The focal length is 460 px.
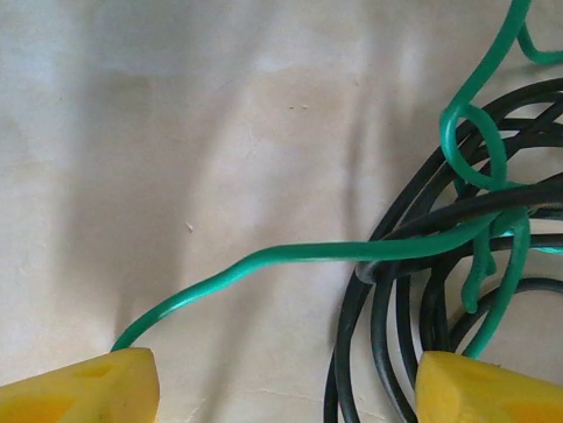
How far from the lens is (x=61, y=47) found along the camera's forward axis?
108mm

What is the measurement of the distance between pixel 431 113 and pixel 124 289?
0.293ft

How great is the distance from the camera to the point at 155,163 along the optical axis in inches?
4.24

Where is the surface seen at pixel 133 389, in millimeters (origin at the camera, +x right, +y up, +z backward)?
(-26, -32, -82)

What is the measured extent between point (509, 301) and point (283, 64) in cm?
8.1

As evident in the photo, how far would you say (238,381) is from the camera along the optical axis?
103 millimetres

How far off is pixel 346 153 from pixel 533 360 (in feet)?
0.234

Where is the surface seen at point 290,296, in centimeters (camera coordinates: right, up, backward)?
(0.2, -2.0, -10.8)

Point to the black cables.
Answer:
[384, 308]

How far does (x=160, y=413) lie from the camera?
99 millimetres

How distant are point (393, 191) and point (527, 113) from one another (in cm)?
4.6

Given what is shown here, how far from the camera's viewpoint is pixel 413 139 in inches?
4.74

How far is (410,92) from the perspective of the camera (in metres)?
0.122

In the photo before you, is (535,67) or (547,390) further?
(535,67)

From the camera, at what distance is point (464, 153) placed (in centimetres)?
11.0

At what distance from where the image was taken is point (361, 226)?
0.114 meters

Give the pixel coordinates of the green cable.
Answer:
(302, 255)

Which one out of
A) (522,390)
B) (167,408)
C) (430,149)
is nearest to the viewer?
(522,390)

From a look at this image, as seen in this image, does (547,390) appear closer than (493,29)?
Yes
